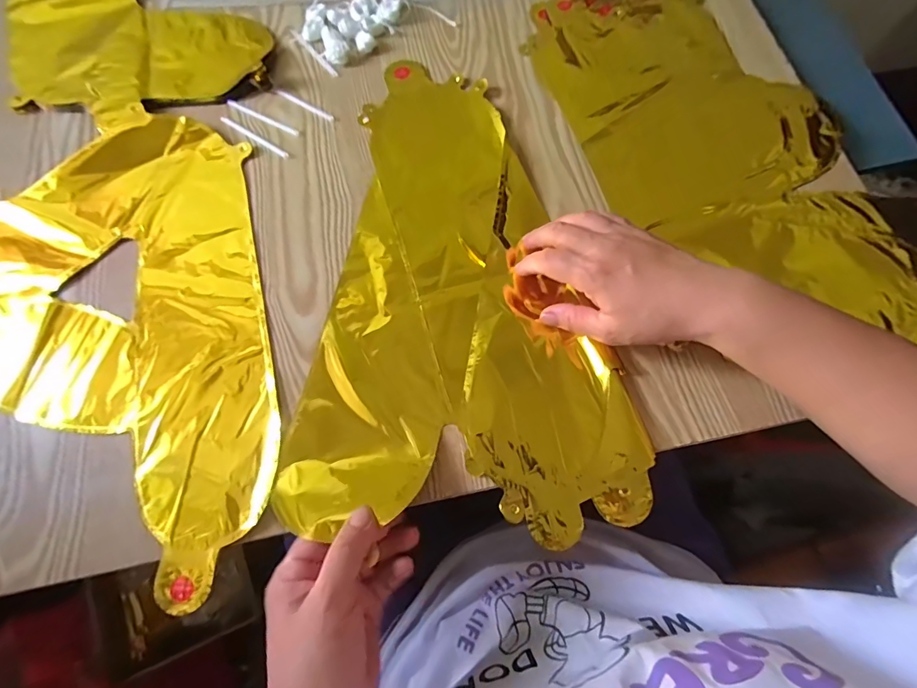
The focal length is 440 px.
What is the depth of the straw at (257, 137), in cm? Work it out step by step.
Edges: (220, 118), (289, 157)
Physical size ≈ 7.4 cm
Size in pixels = √((289 − 220)² + (157 − 118)²) = 79 px
Distance = focal length × physical size ÷ size in pixels = 440 × 7.4 ÷ 79 = 41.2 cm
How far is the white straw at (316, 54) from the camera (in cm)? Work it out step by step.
Edges: (290, 29), (337, 77)
Physical size ≈ 6.7 cm
Size in pixels = √((337 − 290)² + (77 − 29)²) = 67 px
Distance = focal length × physical size ÷ size in pixels = 440 × 6.7 ÷ 67 = 44.0 cm
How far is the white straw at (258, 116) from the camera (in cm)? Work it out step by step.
Edges: (227, 101), (299, 134)
Physical size ≈ 7.6 cm
Size in pixels = √((299 − 227)² + (134 − 101)²) = 79 px
Distance = focal length × physical size ÷ size in pixels = 440 × 7.6 ÷ 79 = 42.3 cm
